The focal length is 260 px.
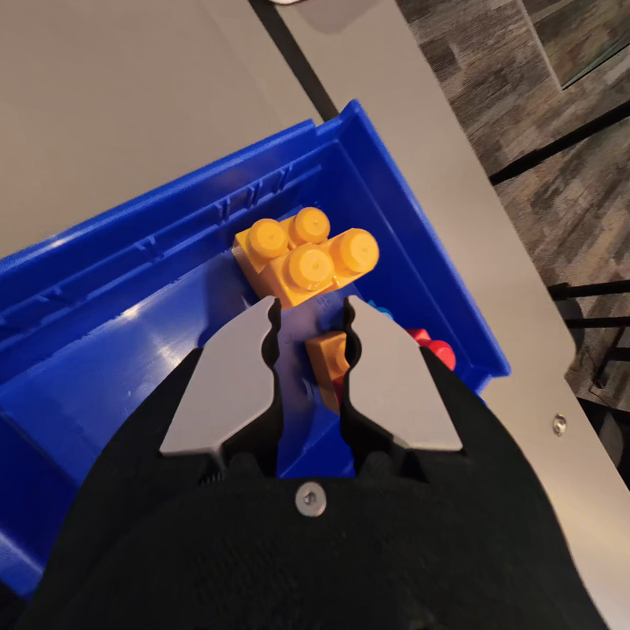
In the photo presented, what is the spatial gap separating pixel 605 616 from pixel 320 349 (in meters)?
0.687

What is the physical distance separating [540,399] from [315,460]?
34.1cm

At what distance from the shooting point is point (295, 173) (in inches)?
7.16

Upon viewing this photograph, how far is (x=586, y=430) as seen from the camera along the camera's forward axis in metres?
0.452

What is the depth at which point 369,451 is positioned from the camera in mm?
72

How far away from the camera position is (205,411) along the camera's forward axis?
7.2 centimetres

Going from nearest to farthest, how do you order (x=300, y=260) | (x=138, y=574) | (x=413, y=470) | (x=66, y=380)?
(x=138, y=574)
(x=413, y=470)
(x=300, y=260)
(x=66, y=380)

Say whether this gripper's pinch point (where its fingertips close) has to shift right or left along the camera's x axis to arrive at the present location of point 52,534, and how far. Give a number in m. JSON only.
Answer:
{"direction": "left", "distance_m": 0.144}

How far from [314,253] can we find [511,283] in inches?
13.28

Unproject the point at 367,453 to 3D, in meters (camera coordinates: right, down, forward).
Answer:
(0.014, 0.038, 0.073)

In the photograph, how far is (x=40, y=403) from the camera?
0.569 feet

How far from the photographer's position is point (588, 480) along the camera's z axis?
442 mm

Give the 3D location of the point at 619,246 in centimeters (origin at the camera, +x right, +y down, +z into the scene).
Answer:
(218.9, -48.9, 189.7)

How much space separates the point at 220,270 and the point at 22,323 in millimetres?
118

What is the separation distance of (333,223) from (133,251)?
0.151 meters

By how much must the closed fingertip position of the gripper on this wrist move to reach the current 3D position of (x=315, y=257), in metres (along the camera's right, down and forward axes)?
(0.002, -0.025, 0.001)

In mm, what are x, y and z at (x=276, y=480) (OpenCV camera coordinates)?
(-8, 33, 53)

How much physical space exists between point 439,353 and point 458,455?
12.3 centimetres

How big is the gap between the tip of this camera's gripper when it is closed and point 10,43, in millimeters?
275

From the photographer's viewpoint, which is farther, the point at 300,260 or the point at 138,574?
the point at 300,260

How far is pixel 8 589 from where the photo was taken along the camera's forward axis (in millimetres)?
151

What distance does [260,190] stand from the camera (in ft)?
0.540

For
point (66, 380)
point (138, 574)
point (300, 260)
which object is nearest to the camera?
point (138, 574)

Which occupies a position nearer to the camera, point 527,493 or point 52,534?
point 527,493

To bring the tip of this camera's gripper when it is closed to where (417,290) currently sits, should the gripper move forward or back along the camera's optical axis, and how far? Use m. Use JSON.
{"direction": "forward", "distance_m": 0.063}

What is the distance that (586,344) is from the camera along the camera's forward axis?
165.3 centimetres

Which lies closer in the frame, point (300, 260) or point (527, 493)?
point (527, 493)
